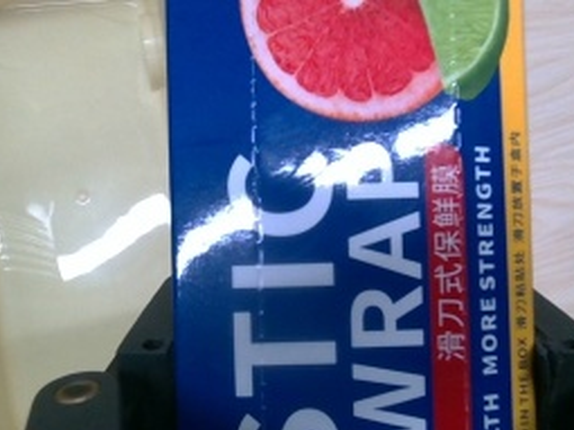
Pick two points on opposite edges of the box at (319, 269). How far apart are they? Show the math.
Real size ≈ 5.2 cm
Opposite edges: (175, 273), (531, 264)
Size in pixels = √((531 − 175)² + (273 − 264)²) = 356 px
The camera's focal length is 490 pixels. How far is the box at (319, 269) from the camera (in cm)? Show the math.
Depth = focal length × real size / size in pixels = 490 × 5.2 / 356 = 7.2 cm
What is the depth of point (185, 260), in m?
0.07
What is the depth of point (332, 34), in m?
0.07
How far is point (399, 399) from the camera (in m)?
0.07
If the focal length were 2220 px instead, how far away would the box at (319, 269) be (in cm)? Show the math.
Depth = focal length × real size / size in pixels = 2220 × 5.2 / 356 = 32.4 cm
